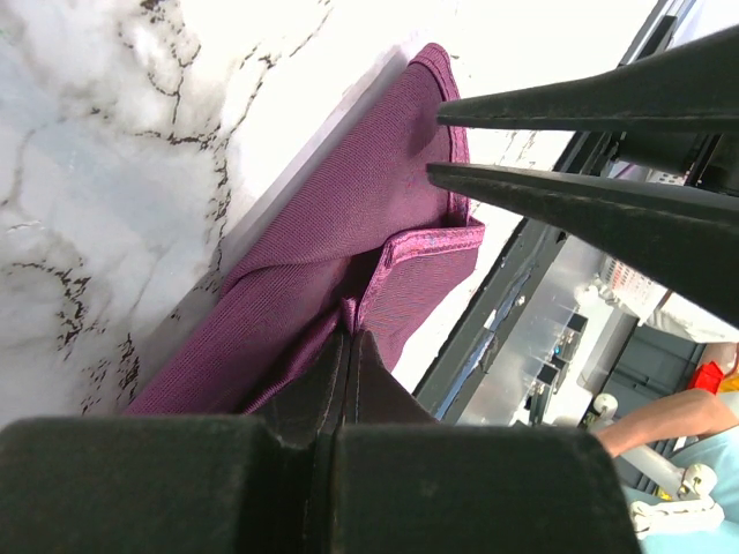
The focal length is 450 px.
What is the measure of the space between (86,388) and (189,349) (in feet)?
0.070

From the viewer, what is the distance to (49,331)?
79mm

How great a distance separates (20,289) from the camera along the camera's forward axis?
7.2cm

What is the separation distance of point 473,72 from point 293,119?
0.087 meters

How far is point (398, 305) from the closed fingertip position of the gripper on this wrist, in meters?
0.021

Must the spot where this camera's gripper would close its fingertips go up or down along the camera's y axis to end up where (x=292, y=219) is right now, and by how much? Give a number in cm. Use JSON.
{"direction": "up", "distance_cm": 3.4}

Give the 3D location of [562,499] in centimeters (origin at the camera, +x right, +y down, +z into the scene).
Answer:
(1.3, 1.4, 3.0)

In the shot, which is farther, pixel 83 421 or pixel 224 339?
pixel 224 339

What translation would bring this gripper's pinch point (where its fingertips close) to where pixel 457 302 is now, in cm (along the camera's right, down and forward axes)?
(5.5, -0.7, 11.1)

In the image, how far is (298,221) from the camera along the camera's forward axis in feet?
0.361

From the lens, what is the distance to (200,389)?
0.358ft

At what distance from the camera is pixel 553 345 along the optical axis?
786 millimetres

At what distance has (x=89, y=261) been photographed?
7.9cm

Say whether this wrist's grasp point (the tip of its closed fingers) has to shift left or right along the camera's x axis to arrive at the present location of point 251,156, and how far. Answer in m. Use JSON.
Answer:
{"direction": "left", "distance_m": 0.020}

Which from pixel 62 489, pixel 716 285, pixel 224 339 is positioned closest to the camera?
pixel 62 489

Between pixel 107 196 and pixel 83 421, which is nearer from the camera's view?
pixel 83 421

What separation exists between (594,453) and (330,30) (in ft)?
0.330

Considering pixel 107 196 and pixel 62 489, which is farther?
pixel 107 196

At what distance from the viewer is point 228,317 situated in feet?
0.349

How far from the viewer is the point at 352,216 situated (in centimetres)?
12.0

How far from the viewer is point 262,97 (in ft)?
0.307

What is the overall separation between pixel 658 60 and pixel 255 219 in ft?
0.275

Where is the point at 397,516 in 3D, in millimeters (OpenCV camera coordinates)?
(2, 15, 29)

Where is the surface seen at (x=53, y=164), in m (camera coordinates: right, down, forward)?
(-0.049, -0.018, 0.069)

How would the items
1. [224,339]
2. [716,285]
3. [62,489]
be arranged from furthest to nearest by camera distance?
[224,339], [716,285], [62,489]

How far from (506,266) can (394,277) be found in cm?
19.0

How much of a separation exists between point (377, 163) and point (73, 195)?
0.071 meters
